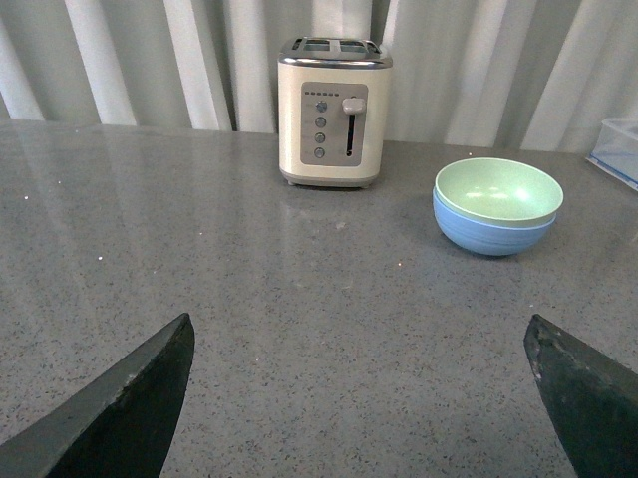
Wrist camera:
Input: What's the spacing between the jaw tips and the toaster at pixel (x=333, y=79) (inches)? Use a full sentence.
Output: From the end effector fingertips to the toaster it is 17.6 inches.
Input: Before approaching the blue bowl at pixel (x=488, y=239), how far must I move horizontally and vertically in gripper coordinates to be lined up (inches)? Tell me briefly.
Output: Shift 6.6 inches to the right and 5.2 inches down.
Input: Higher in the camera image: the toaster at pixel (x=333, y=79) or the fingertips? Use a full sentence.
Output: The toaster at pixel (x=333, y=79) is higher in the camera image.
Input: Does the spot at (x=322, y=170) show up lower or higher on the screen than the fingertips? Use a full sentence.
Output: The spot at (x=322, y=170) is higher in the photo.
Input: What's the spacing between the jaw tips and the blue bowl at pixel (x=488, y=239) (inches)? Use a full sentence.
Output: From the end effector fingertips to the blue bowl it is 14.0 inches.
